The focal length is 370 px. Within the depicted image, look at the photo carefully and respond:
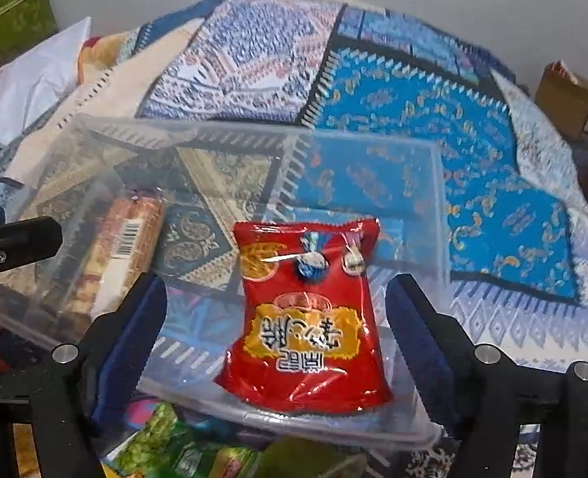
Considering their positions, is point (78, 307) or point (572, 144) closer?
point (78, 307)

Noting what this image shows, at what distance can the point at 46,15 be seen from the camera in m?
1.10

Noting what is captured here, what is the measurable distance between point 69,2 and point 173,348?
5.408 ft

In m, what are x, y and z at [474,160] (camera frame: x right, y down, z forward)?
(0.165, -0.067, 0.300)

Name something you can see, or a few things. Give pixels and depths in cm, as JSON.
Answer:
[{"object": "biscuit pack", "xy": [119, 259], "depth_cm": 21.7}, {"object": "red snack bag", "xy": [306, 318], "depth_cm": 19.0}]

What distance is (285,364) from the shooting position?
17.8 cm

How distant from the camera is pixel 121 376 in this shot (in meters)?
0.07

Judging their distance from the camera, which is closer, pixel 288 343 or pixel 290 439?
pixel 290 439

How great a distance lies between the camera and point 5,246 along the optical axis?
0.353 feet

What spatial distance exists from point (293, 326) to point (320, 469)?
0.250ft

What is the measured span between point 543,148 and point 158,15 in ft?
4.53

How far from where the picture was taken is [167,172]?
0.29 meters

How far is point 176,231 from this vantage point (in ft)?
0.85

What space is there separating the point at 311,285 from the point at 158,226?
4.63 inches

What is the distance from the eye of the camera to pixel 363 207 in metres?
0.26

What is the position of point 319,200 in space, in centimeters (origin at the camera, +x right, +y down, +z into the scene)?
(1.8, -2.8, 26.5)

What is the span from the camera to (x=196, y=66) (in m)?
0.35

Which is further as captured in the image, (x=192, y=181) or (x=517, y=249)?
(x=192, y=181)
